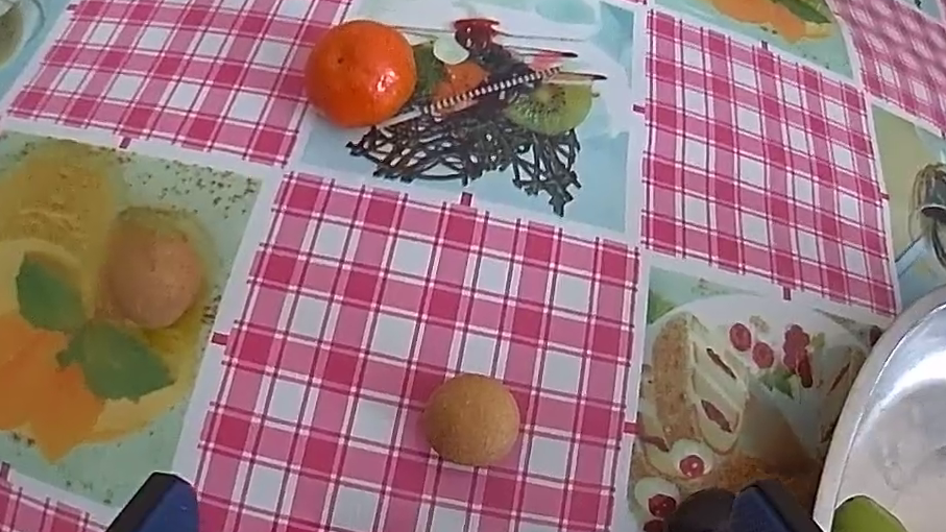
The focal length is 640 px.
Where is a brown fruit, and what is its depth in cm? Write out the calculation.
Location: (475, 420)
Edges: (423, 410), (519, 429)
Apparent span = √((519 - 423)² + (429 - 410)²) = 98 px
Physical span ≈ 2.6 cm
Depth = focal length · physical span / apparent span = 640 · 2.6 / 98 = 17.0 cm
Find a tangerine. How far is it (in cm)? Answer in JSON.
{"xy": [358, 76], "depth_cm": 19.6}
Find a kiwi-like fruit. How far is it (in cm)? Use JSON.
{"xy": [550, 110], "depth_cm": 23.4}
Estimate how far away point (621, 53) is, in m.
0.25
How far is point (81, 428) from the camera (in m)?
0.17
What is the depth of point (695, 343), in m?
0.20
